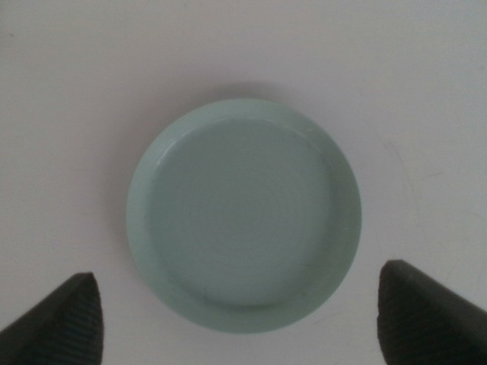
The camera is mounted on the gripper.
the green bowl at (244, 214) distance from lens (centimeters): 37.6
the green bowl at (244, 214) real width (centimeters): 18.8
